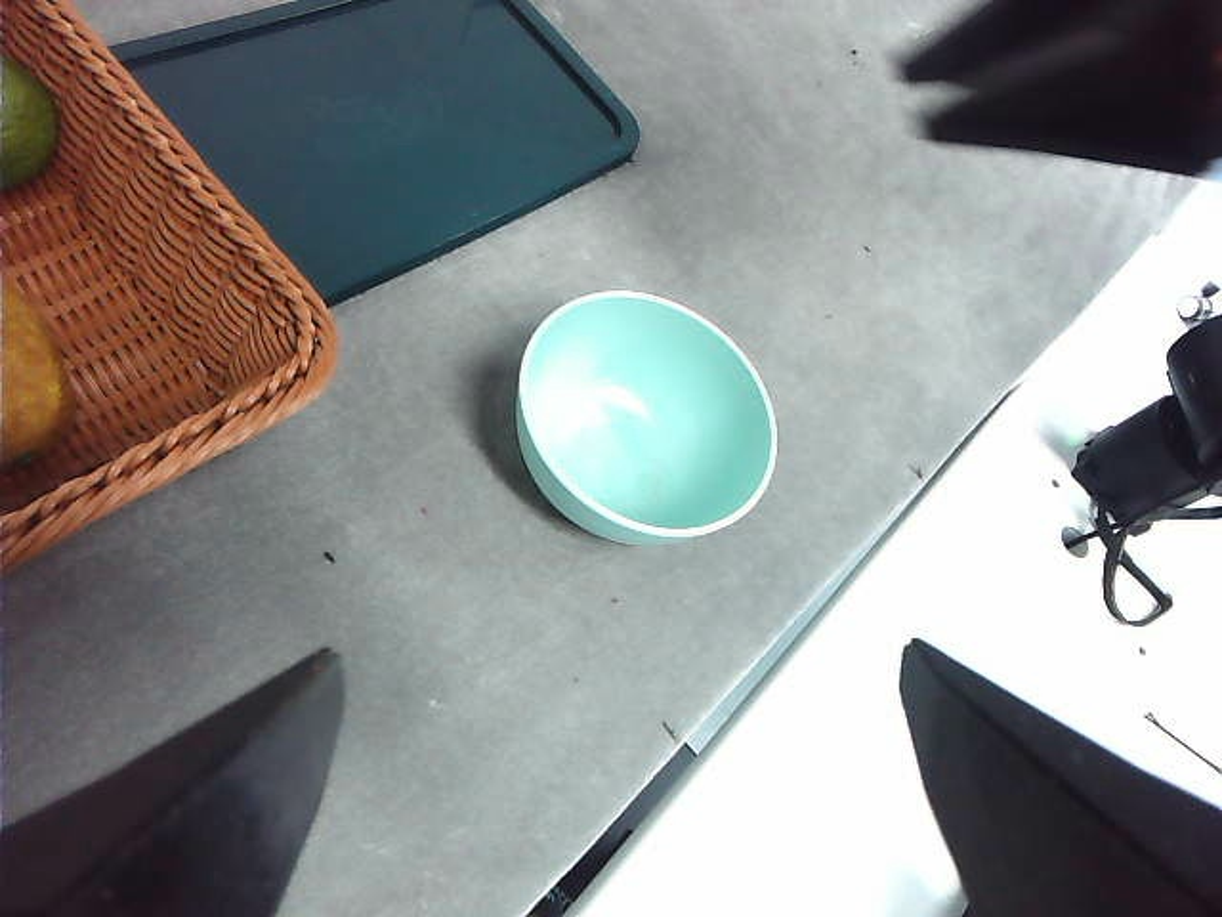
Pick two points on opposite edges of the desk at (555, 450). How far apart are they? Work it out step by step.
Actual size ≈ 25.7 cm
Edge pixels: (382, 287), (776, 658)
Size in the image = √((776 - 382)² + (658 - 287)²) = 541 px
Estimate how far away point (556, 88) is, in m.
0.516
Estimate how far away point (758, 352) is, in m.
0.490
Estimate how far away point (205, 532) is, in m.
0.335
